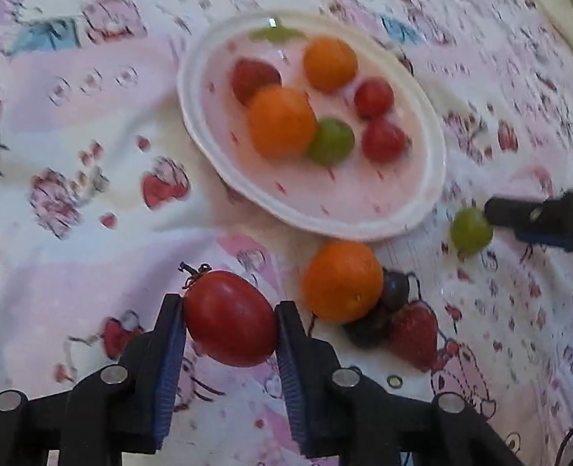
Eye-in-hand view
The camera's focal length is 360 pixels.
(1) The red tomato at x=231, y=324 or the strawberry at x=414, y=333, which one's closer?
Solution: red tomato
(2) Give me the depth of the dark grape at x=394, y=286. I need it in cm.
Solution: 20.1
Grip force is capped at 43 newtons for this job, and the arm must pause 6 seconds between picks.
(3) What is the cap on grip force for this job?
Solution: 43 newtons
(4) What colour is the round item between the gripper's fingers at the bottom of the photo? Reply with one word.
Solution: Red
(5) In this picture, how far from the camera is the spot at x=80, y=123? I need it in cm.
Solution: 17.9
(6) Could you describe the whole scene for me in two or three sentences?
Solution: A pale plate holding small red, orange and green fruit-like items sits on a patterned cloth. More of these items lie on the cloth below and beside the plate, including an orange one and some dark ones. Dark gripper fingers reach in from the bottom around a red item, and another dark tip shows at the right edge.
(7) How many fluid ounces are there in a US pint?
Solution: There are 16 US fluid ounces in a US pint.
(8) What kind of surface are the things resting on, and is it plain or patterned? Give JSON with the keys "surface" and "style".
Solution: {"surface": "cloth", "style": "patterned"}
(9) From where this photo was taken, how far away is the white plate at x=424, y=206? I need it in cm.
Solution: 22.3
